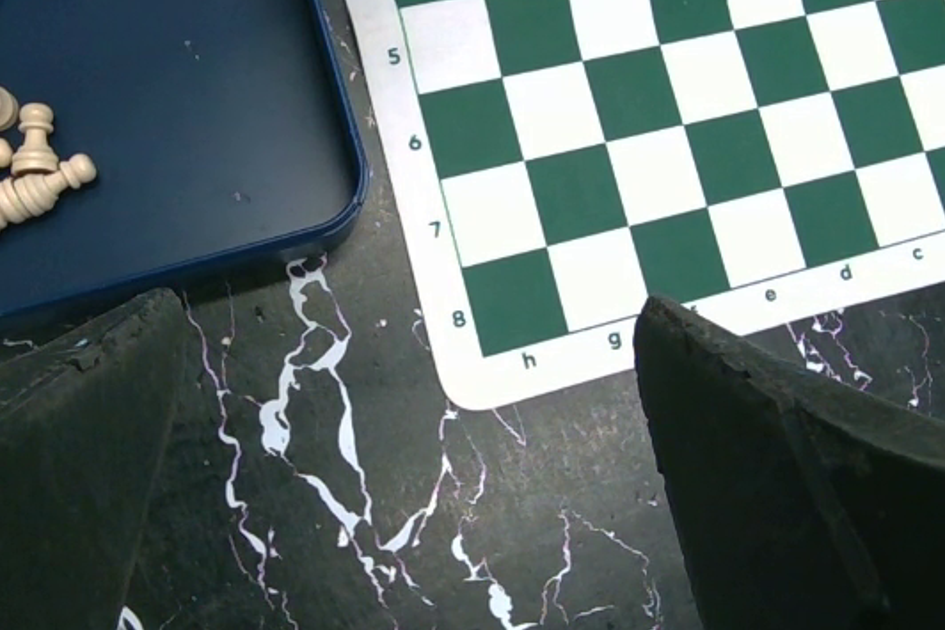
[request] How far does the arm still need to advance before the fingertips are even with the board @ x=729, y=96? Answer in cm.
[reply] Looks like 17.6 centimetres.
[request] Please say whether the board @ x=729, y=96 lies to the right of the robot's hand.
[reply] yes
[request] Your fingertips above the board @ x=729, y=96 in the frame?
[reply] No.
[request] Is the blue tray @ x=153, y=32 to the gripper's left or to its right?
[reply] Looks like left.
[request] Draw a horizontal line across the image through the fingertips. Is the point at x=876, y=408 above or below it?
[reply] The point at x=876, y=408 appears below the fingertips in the image.
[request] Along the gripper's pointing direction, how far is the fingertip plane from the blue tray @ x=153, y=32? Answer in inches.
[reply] Around 6.9 inches forward.
